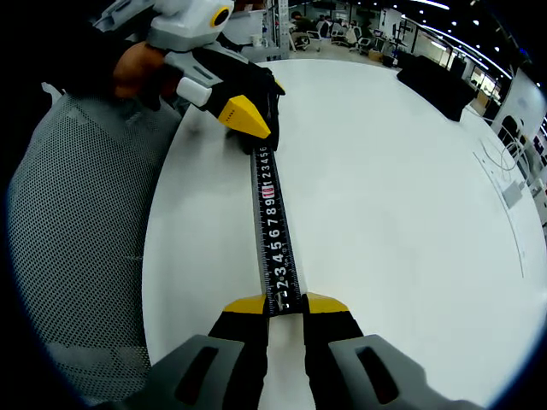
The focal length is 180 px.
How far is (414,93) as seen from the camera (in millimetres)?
317

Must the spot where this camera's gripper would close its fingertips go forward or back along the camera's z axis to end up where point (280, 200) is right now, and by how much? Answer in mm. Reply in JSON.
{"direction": "forward", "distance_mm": 26}

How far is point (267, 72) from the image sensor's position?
150 millimetres

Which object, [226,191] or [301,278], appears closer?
[301,278]

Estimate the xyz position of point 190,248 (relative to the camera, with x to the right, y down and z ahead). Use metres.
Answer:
(-0.082, 0.036, 0.149)

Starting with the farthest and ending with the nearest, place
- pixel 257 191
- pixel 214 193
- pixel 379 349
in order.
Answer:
1. pixel 214 193
2. pixel 257 191
3. pixel 379 349

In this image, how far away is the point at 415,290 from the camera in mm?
117

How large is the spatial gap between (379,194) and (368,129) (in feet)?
0.38

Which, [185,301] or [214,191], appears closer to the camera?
[185,301]

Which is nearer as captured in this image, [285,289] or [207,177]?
[285,289]

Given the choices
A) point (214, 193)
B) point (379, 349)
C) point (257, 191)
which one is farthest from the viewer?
point (214, 193)

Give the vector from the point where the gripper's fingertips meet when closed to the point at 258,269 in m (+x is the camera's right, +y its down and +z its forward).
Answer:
(-0.021, -0.014, 0.013)

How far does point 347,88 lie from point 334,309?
0.38 meters

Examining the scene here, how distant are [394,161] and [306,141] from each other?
0.11 meters

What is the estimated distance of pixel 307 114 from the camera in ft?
0.78

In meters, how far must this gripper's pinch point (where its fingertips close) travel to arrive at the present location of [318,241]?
0.05

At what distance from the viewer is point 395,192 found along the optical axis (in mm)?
167

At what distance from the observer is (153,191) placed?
0.21 m

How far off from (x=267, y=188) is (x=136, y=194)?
0.593 ft

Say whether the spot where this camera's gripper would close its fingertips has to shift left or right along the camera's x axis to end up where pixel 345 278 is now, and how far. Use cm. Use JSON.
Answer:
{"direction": "right", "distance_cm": 4.8}

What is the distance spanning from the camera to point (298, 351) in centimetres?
10.5

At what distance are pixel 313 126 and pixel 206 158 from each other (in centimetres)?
14.3

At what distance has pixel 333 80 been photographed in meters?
0.31

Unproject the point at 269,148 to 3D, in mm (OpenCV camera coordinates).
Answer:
(-11, -65, 183)

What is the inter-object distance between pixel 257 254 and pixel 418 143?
10.91 inches

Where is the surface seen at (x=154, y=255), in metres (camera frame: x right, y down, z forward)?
(-0.126, 0.046, 0.146)

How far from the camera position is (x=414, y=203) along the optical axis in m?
0.16
